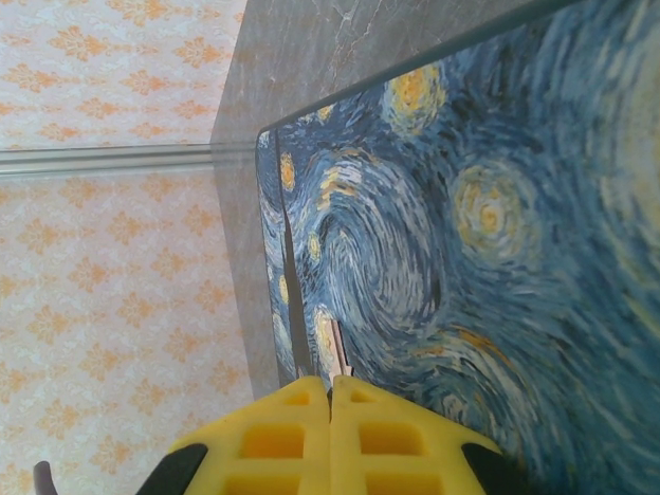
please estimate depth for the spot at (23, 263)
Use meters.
0.642 m
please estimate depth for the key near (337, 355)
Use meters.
0.118 m
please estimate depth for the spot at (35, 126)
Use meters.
0.586 m
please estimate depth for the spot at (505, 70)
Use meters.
0.058 m
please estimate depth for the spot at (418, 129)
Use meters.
0.076 m
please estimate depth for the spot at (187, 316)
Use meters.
0.716 m
